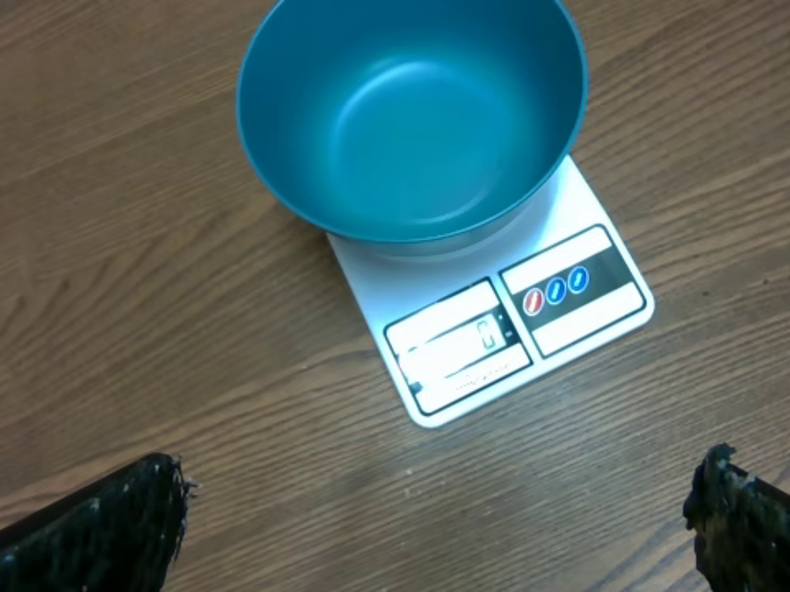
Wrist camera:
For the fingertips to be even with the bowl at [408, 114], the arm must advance 26 centimetres.
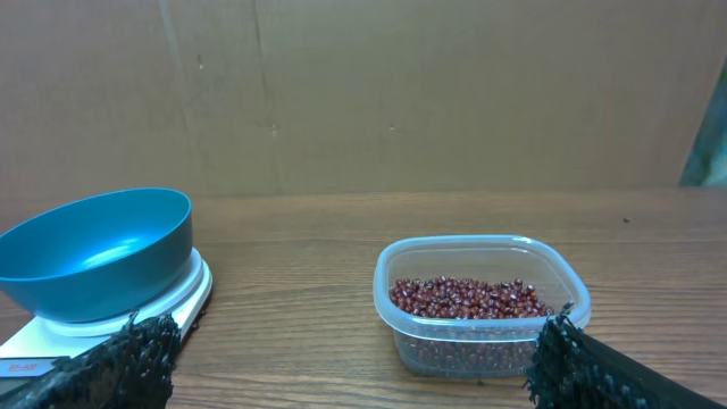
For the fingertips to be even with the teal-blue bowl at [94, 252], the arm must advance 27 centimetres.
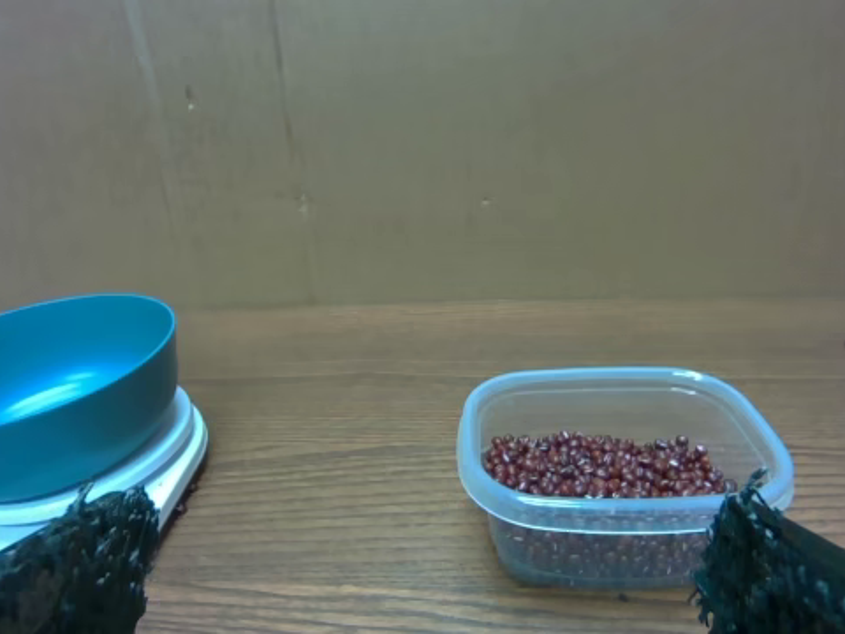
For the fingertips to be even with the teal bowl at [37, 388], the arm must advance 27 centimetres.
